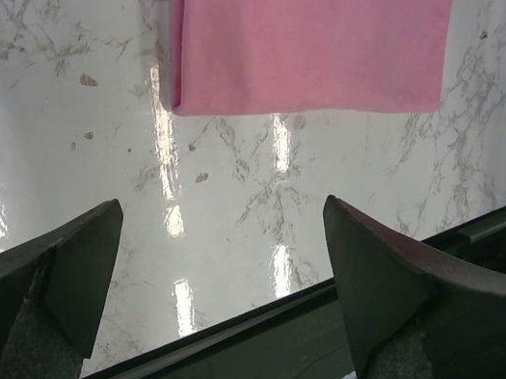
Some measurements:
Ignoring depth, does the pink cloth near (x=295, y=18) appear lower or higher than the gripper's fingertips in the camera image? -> higher
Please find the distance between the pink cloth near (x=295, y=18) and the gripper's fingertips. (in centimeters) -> 17.1 cm
